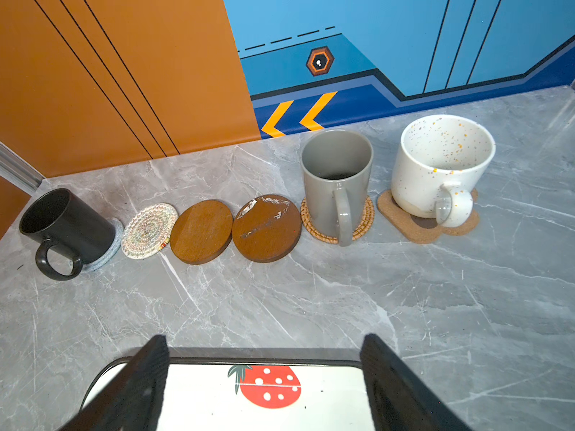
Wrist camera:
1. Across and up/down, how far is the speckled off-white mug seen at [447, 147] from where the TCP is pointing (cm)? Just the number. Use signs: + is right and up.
[23.6, 1.3]
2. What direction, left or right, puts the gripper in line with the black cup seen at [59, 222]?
left
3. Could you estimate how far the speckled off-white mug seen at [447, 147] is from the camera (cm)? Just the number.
31.3
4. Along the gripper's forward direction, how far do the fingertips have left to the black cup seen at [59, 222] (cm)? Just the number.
24.5
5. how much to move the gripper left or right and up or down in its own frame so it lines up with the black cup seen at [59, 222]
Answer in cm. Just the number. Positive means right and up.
[-29.7, -8.6]
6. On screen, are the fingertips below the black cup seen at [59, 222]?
yes
